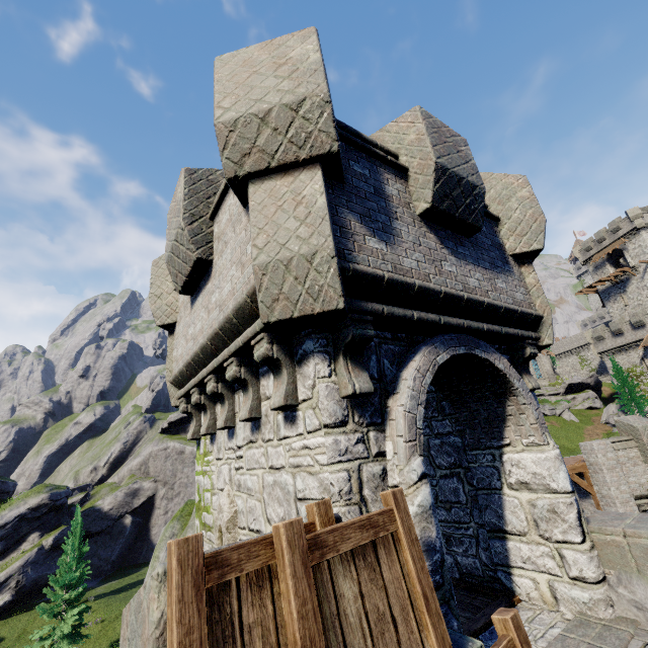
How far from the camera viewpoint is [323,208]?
3461 mm

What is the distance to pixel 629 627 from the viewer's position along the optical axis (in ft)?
13.3

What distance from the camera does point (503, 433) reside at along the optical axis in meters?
5.51

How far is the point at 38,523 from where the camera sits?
41.4 meters

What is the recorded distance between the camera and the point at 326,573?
2.01m

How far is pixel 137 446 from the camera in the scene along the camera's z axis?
67312mm

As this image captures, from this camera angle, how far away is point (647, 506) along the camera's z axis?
15.8 m

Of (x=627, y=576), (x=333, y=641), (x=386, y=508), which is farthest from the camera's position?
(x=627, y=576)

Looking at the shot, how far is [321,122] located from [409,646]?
181 inches

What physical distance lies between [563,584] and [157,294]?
9.13 m

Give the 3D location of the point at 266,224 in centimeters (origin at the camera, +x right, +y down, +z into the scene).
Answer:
(-62, -109, 354)

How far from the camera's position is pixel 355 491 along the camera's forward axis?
10.4 feet

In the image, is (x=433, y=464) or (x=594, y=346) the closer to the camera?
(x=433, y=464)

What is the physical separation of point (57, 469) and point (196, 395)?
294 ft

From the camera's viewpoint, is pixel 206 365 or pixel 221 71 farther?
pixel 206 365

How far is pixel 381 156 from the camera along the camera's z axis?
472 centimetres

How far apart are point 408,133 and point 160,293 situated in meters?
6.22

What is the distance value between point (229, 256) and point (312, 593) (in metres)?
3.92

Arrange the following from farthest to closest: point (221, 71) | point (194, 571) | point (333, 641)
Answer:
point (221, 71)
point (333, 641)
point (194, 571)

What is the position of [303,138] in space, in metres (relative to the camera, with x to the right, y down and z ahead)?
(-0.23, -2.07, 3.61)

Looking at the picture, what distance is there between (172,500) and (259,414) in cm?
6260

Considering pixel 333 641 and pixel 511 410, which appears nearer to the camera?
pixel 333 641

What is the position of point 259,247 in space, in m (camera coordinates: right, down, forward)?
(-0.68, -0.81, 3.45)
